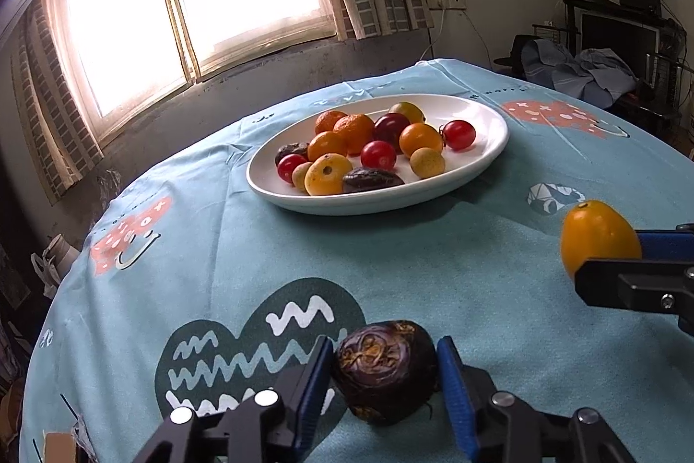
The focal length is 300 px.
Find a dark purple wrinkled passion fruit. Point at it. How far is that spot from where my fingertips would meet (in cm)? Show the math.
Where the fingertips would meet: at (382, 344), depth: about 13.1 cm
Dark purple wrinkled passion fruit: at (384, 376), depth: about 10.7 cm
Ahead = object depth - fingertip depth = 10.7 - 13.1 = -2.4 cm
Right of the fingertips: about 0.1 cm
Down from the fingertips: about 0.6 cm
Straight-line distance = sqrt(ahead^2 + right^2 + down^2) = sqrt((-2.4)^2 + 0.1^2 + 0.6^2) = 2.5 cm
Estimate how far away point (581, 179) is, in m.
0.198
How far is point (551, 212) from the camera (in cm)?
18.4
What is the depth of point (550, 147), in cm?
23.6
